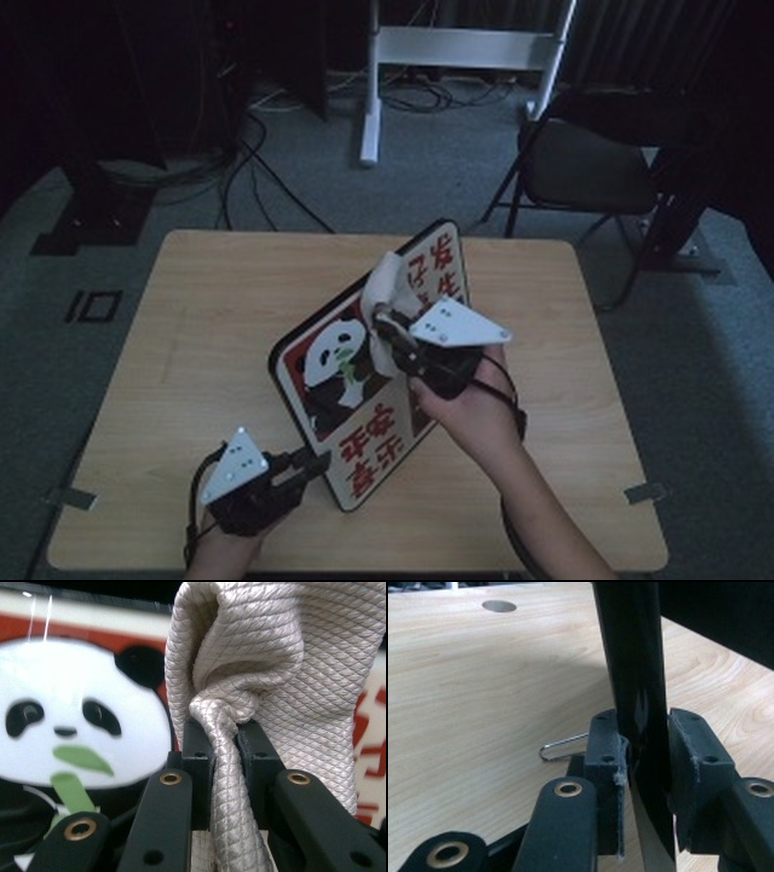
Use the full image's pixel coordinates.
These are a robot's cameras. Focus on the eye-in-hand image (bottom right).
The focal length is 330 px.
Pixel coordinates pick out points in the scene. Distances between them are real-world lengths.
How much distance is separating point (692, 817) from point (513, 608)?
19.49 inches

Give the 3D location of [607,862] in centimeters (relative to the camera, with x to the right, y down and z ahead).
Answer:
(1.6, 8.4, 20.5)

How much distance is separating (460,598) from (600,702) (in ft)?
1.023

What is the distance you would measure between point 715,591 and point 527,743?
1.252 meters

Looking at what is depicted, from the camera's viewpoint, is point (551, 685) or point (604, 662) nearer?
point (551, 685)

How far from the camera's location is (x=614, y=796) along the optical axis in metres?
0.079

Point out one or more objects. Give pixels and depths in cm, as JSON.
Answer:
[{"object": "light wooden table", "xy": [405, 697], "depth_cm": 31.1}]

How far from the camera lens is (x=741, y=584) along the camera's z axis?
1.171 meters

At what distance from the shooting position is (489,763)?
0.261 meters

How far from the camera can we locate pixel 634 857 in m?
0.209

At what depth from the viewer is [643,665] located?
0.261 ft

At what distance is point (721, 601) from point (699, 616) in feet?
0.356

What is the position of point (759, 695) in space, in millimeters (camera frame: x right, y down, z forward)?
(229, -40, 403)

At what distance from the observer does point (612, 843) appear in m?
0.082

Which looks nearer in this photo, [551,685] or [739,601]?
[551,685]

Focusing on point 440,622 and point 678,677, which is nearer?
point 678,677

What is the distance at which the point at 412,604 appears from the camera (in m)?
0.474

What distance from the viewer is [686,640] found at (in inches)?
20.38
